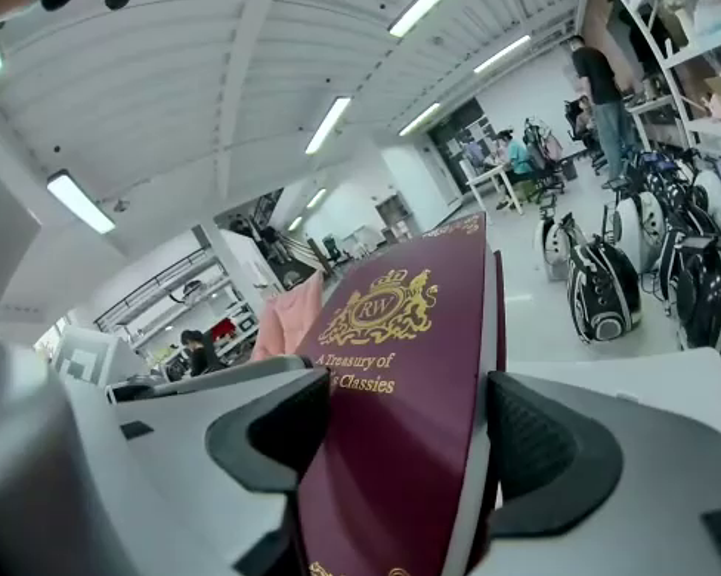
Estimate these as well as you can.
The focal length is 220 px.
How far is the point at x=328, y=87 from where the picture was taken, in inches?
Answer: 93.9
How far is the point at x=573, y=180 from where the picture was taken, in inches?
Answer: 86.9
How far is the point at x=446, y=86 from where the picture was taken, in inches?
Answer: 125.6
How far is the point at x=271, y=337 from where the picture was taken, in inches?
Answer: 51.1
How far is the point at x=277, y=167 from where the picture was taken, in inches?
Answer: 156.5
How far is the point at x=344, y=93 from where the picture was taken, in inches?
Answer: 105.3
